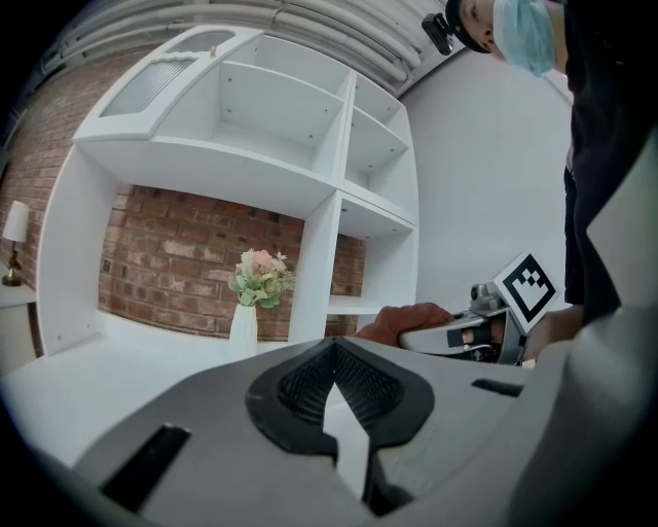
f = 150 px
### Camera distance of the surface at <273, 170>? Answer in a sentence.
The surface at <273, 170> sits 27.4 cm from the camera.

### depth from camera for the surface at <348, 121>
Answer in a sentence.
The camera is separated from the surface at <348, 121> by 34.5 cm.

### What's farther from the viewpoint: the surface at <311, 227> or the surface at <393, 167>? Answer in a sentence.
Comparing the surface at <311, 227> with the surface at <393, 167>, the object at greater depth is the surface at <393, 167>.

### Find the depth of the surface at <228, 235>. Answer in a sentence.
The estimated depth of the surface at <228, 235> from the camera is 48.2 cm.

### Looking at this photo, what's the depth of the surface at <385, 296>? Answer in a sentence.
In this image, the depth of the surface at <385, 296> is roughly 50.1 cm.

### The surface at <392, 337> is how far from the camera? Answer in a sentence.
The depth of the surface at <392, 337> is 17.7 cm.

